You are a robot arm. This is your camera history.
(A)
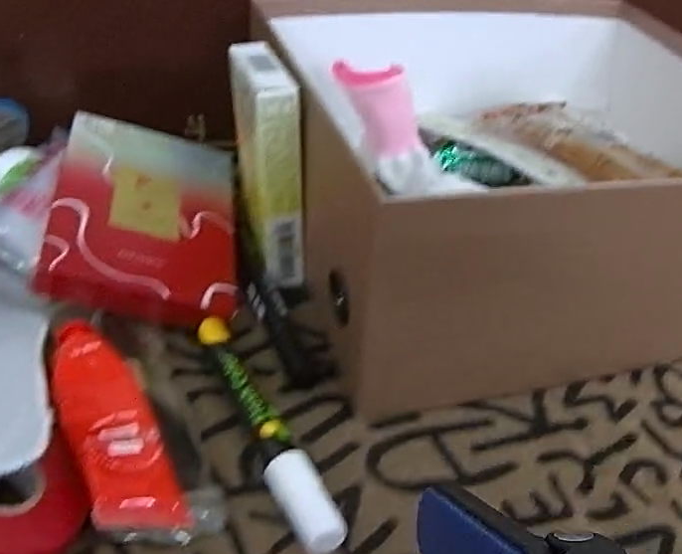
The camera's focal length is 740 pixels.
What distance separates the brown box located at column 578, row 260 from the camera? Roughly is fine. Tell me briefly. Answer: About 31 centimeters.
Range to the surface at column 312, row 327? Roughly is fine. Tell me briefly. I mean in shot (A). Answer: 39 centimeters from the camera.
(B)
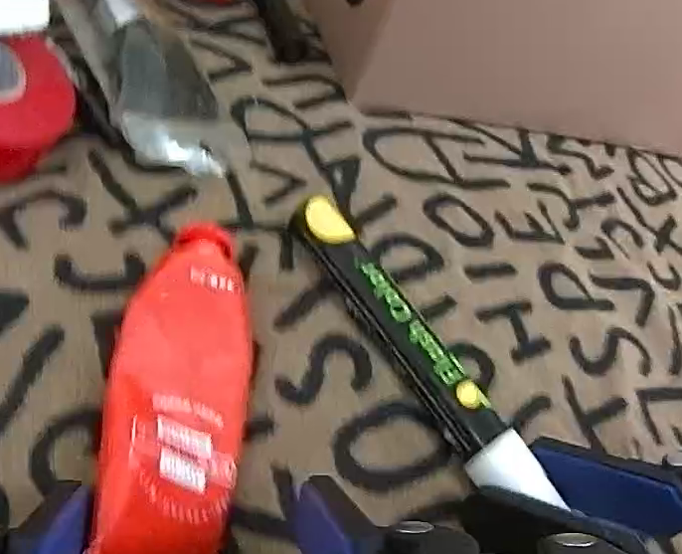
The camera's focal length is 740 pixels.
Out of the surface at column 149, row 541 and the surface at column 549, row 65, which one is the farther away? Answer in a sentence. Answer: The surface at column 549, row 65 is farther.
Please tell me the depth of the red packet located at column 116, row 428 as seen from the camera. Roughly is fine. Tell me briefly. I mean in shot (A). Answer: 27 centimeters or so.
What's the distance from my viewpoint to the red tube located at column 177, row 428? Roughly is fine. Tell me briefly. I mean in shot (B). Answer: 16 centimeters.
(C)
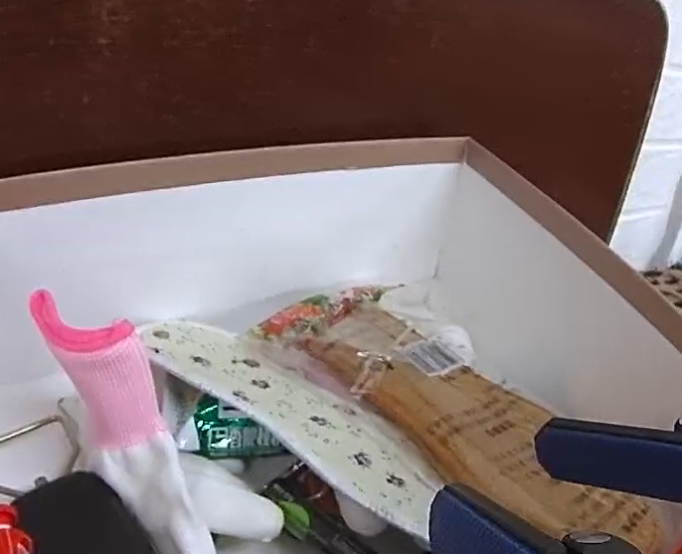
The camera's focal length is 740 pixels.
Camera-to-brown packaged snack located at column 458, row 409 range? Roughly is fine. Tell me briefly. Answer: 34 centimeters.
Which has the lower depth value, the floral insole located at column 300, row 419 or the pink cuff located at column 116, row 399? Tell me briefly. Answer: The pink cuff, it seems.
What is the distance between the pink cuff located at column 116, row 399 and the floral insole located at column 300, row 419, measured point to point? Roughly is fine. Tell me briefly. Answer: Estimated: 8 centimeters.
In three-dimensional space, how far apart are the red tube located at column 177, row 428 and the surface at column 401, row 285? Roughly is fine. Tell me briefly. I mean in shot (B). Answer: ~11 centimeters
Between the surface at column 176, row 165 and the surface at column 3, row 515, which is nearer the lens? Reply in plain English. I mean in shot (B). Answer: The surface at column 3, row 515, by the look of it.
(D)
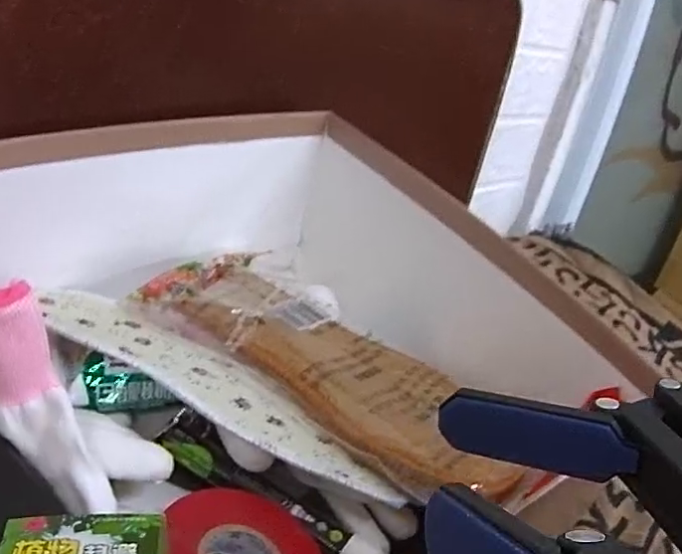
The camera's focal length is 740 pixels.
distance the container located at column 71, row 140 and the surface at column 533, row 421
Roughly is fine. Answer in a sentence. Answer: I get 26 centimeters.
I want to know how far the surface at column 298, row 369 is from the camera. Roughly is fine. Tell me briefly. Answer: 36 centimeters, roughly.
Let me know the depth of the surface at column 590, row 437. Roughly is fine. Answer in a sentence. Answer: I'd say 19 centimeters.
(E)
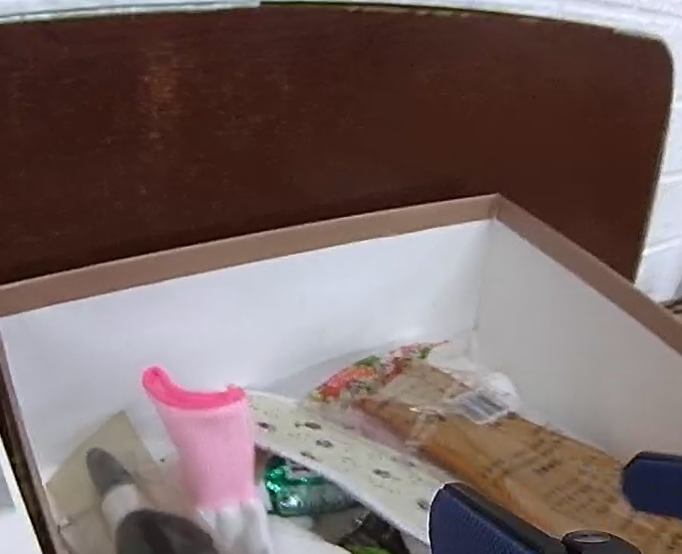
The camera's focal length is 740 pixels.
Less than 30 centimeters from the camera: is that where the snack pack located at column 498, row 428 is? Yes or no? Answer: No
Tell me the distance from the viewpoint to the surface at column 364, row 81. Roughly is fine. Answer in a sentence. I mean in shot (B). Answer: It's roughly 31 centimeters from the lens.
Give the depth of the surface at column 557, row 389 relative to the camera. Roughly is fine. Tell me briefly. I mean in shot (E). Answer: 42 centimeters or so.
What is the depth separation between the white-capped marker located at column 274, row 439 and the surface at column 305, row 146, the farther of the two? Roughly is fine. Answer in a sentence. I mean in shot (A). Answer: I'd say 6 centimeters.
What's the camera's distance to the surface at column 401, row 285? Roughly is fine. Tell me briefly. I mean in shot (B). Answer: Depth: 25 centimeters.
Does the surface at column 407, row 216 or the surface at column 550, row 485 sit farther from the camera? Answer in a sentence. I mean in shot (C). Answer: The farther one is the surface at column 407, row 216.
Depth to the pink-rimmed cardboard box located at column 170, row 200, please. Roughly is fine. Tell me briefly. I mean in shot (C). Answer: About 34 centimeters from the camera.
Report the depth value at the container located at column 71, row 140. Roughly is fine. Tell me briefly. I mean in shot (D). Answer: 34 centimeters or so.
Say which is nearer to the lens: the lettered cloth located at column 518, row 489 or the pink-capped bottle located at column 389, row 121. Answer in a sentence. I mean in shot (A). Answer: The lettered cloth is in front.
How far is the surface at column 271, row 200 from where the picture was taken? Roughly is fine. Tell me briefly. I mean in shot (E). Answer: 38 centimeters or so.
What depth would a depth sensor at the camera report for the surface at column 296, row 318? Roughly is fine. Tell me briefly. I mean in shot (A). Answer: Looks like 39 centimeters.
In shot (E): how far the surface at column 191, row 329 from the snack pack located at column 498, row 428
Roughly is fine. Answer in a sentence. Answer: The distance is about 17 centimeters.
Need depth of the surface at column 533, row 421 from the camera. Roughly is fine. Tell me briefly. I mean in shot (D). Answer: Approximately 20 centimeters.
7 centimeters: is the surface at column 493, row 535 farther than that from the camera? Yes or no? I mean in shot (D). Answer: Yes
